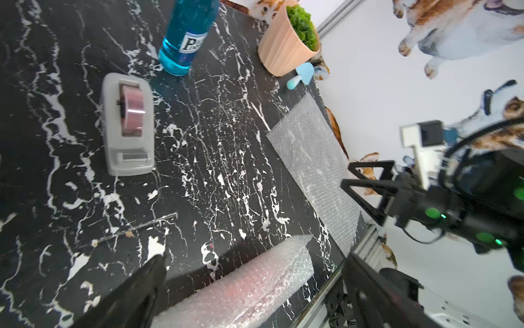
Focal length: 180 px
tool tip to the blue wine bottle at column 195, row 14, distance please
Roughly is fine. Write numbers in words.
Twenty-eight centimetres.

